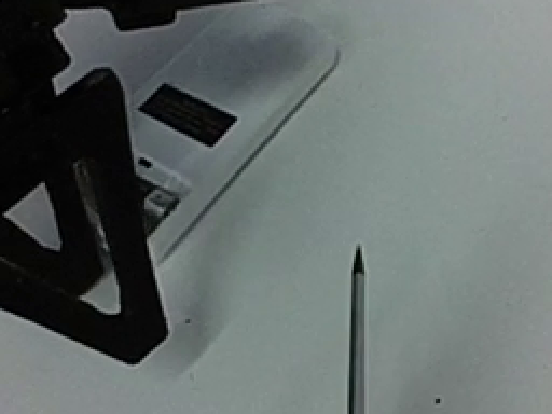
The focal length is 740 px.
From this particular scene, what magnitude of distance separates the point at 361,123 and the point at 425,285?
79mm

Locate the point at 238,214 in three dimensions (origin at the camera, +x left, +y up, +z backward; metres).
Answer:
(0.014, -0.003, -0.282)

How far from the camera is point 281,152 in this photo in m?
0.30

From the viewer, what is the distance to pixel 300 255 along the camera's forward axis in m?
0.27

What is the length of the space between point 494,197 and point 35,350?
7.20 inches

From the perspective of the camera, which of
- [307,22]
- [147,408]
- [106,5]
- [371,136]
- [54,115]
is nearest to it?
[54,115]

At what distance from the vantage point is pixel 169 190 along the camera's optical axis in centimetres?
28.8

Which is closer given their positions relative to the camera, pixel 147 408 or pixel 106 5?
pixel 106 5

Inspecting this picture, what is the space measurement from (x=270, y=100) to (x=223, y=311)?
0.10 meters

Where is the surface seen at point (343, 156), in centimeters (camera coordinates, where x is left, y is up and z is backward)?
(-2.7, 2.0, -29.6)

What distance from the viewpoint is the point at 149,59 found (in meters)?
0.33

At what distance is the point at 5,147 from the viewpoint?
16.1 centimetres

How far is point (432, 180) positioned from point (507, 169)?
3.2 cm

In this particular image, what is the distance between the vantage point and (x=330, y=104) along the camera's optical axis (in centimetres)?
31.3

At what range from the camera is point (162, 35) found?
340 millimetres

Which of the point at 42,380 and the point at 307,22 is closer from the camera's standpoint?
the point at 42,380

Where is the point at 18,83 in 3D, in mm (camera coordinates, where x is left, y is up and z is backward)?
(62, 29, -169)

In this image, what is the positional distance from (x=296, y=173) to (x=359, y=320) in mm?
70

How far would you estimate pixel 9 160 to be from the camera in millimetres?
164

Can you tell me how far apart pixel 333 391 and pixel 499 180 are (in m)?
0.11

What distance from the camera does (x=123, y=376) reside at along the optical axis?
24.6cm

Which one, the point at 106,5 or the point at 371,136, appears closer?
the point at 106,5

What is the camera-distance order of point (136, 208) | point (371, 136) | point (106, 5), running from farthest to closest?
point (371, 136), point (106, 5), point (136, 208)
